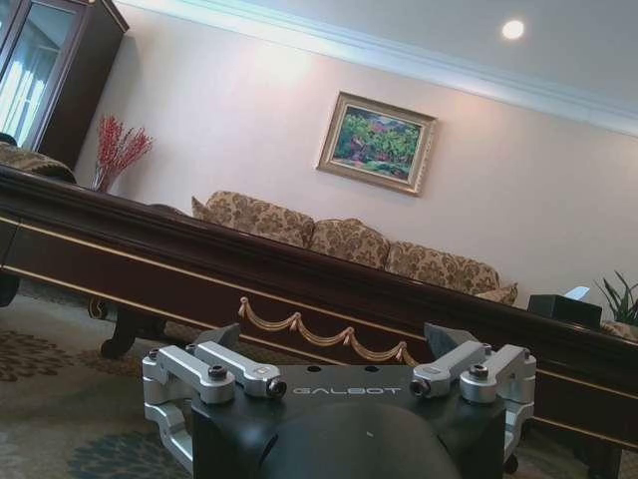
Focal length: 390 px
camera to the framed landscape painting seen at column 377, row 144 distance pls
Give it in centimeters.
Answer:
approximately 298.0 cm
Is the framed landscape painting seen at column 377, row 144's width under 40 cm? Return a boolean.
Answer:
false
